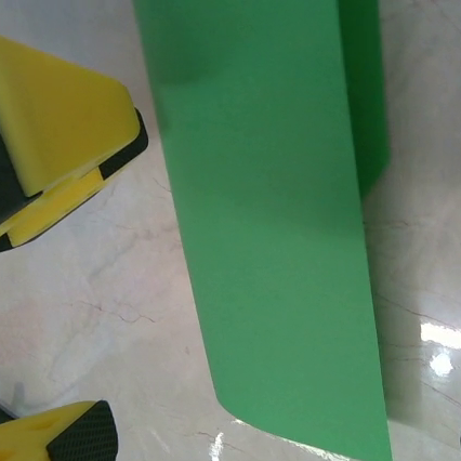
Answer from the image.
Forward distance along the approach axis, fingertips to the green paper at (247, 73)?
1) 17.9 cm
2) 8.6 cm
2
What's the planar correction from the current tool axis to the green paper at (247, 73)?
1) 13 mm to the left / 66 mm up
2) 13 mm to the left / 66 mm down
1
